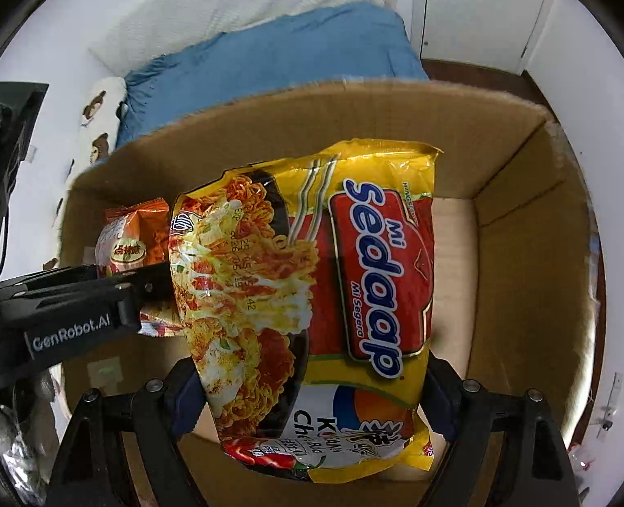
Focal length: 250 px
Estimate how far from the lens pixel 202,237 is.
1. 0.083 m
2. 0.128 m
1
I need to know: is pixel 359,404 over 0.03 m from the camera?
1. No
2. Yes
2
What's the range from the camera to pixel 225,87?
1. 0.659 m
2. 0.338 m
1
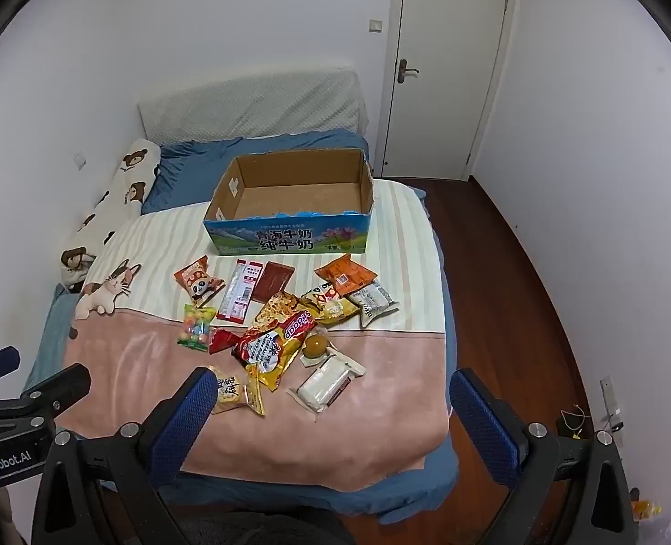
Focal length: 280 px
Estimate how far from the lens pixel 547,262 is.
1. 1.425 m
2. 0.960 m
1
I need to know: is pixel 361,183 over 1.5 m from the camera?
1. No
2. Yes
1
What's the range from the camera to pixel 183,321?
1. 0.263 m
2. 0.069 m
3. 0.135 m
4. 0.511 m
4
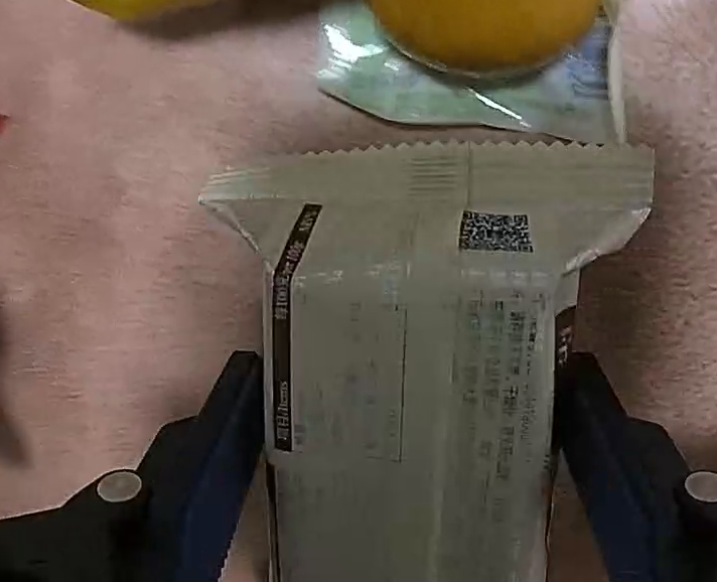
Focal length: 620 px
Estimate how far from the lens pixel 689,397 is.
1. 0.152 m
2. 0.242 m
3. 0.096 m
4. 0.061 m
1
I need to know: is pixel 439,228 over 0.04 m from the camera?
1. Yes
2. No
1
What's the range from the camera to pixel 492,107?
1. 0.066 m
2. 0.149 m
3. 0.099 m
4. 0.044 m
2
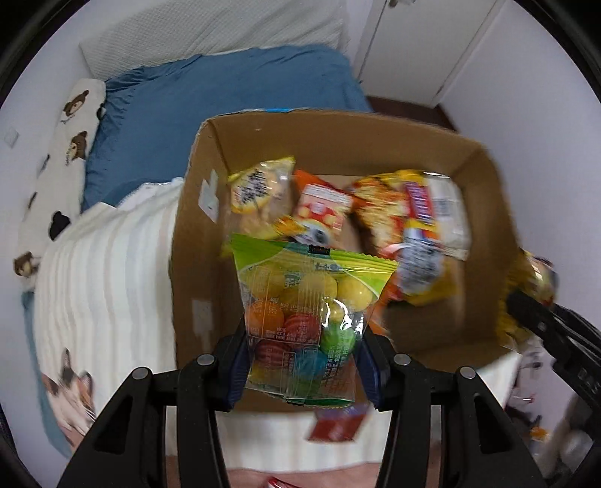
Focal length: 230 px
Estimate how far from the lens pixel 267,304 is.
1. 0.048 m
2. 0.093 m
2
I need to know: is pixel 323,389 over 0.05 m from the camera?
1. Yes
2. No
1
What's the range from the camera to pixel 241,170?
1. 0.528 m
2. 0.264 m
2
